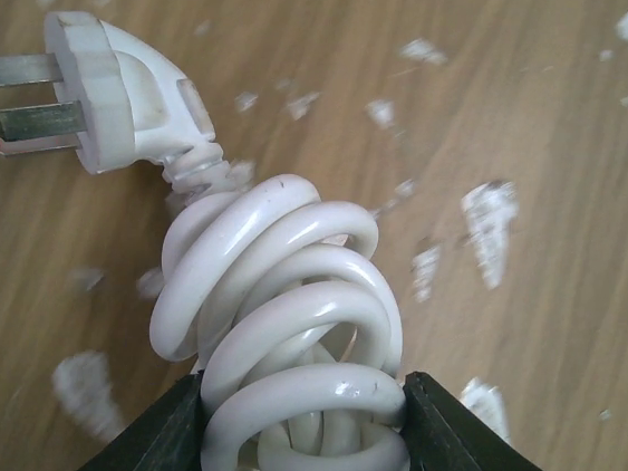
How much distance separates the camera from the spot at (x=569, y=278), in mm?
146 millimeters

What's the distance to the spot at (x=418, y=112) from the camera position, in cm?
14.0 centimeters

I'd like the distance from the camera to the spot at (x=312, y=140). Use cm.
13.3 centimeters

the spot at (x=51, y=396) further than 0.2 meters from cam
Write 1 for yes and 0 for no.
0

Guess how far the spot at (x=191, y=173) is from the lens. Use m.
0.105 meters

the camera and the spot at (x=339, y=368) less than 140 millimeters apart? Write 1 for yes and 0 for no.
1

